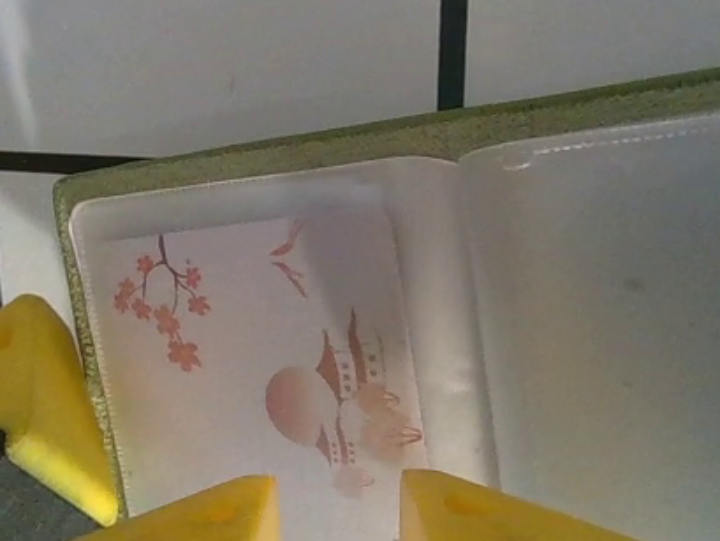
The distance separating the card holder at <499, 125> and the surface at <578, 85> is roughly one centimetre.
The distance from the camera to the card holder at <499, 125> is ten centimetres.
Between the pale credit card at <261, 351> and the surface at <551, 416>, the distance is four centimetres.
The surface at <428, 138> and the surface at <101, 407> are seven centimetres apart.
The depth of the pale credit card at <261, 351> is eleven centimetres.
The scene depth at the surface at <50, 510> is ten centimetres.
Measured from the camera, the farther of the surface at <90, 59> and the surface at <551, 416> is the surface at <90, 59>.
Taking depth into account, the surface at <50, 510> and the surface at <455, 279> are seven centimetres apart.
